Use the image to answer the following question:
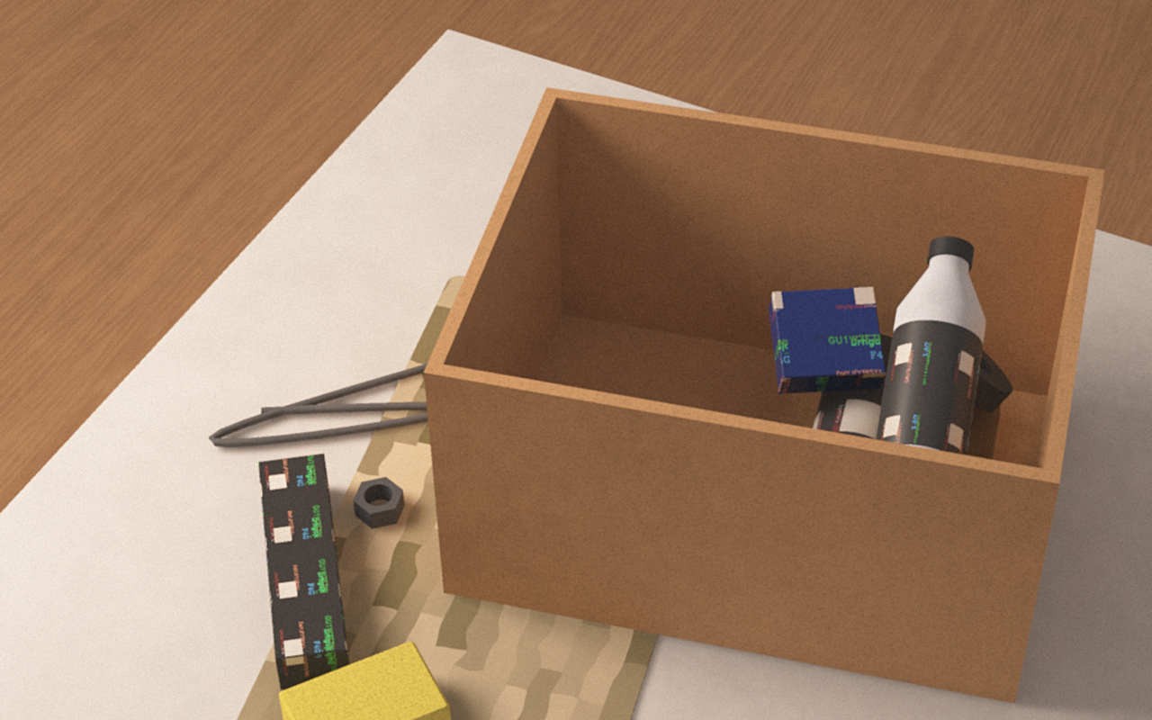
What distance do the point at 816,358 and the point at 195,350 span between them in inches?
19.54

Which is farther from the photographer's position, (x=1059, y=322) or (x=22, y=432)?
(x=22, y=432)

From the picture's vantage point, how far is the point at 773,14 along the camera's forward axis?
11.090 feet

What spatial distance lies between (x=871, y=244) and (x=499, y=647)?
401 mm

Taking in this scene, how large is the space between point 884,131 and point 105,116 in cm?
111.0

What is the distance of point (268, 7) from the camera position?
3414mm

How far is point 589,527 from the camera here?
1.50m

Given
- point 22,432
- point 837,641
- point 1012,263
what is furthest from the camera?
point 22,432

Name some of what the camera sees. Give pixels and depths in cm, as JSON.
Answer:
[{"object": "bottle", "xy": [935, 355], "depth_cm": 145.2}]

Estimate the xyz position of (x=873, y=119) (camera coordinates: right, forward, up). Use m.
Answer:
(0.422, 3.201, 0.342)

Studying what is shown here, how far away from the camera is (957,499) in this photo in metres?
1.39

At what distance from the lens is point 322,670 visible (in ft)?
4.99

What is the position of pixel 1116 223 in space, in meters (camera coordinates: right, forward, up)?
(0.727, 3.036, 0.183)

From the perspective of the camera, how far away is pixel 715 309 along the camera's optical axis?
1.73m

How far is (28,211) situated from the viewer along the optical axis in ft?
10.13

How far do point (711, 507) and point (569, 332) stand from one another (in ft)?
1.14

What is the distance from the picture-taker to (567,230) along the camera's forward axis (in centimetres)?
171.7

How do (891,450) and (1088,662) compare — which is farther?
(1088,662)
